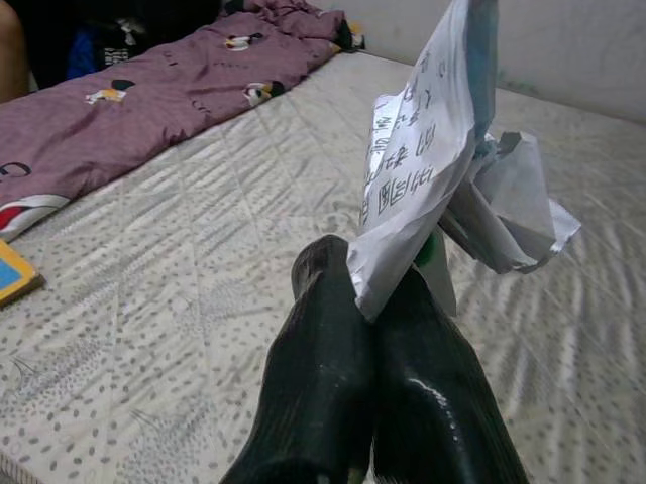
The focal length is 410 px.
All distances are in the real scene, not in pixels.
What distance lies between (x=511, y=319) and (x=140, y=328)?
46.4 centimetres

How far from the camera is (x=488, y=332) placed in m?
0.514

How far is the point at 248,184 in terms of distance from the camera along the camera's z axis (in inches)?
28.13

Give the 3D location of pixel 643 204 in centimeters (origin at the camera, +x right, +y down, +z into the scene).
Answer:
(61.2, -6.6, 77.5)

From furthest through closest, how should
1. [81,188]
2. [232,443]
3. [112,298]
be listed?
1. [81,188]
2. [112,298]
3. [232,443]

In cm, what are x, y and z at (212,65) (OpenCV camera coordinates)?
(-28.0, -44.2, 103.5)

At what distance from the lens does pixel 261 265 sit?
56.7cm

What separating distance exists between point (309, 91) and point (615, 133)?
76.2 cm

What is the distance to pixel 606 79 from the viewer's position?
1.061 meters

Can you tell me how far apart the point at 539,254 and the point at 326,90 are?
1.043 m

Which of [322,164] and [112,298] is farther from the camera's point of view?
[322,164]

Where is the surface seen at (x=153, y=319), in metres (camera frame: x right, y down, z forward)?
(-0.201, 0.096, 0.486)

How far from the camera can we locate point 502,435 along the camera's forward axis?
0.059 meters

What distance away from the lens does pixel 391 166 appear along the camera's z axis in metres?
0.081

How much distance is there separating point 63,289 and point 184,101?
0.516 metres

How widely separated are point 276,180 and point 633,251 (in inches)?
23.91

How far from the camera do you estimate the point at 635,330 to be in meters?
0.540

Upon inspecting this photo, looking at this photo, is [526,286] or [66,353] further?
[526,286]

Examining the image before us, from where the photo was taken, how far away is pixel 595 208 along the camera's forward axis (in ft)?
2.468

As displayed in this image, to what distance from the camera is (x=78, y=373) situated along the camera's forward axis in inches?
16.89

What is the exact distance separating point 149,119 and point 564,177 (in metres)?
0.840

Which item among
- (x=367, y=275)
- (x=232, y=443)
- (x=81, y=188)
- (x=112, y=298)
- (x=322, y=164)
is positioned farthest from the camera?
(x=322, y=164)

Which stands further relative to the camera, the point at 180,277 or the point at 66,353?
the point at 180,277
